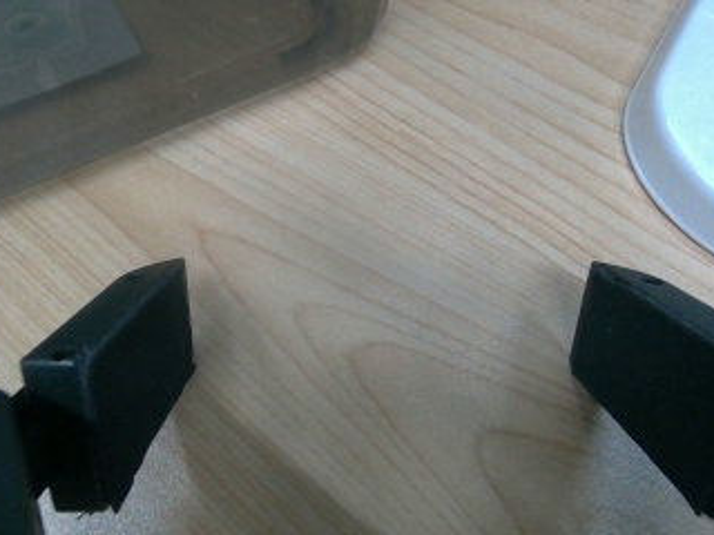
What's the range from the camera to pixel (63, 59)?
139 millimetres
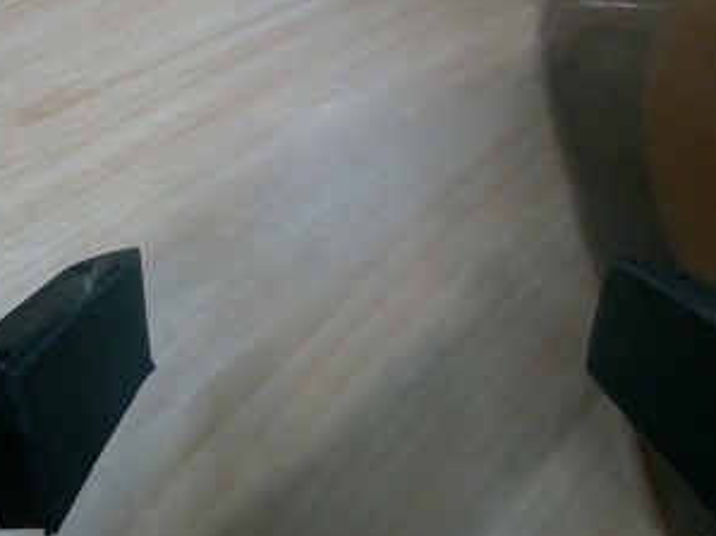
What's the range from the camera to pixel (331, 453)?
122 millimetres
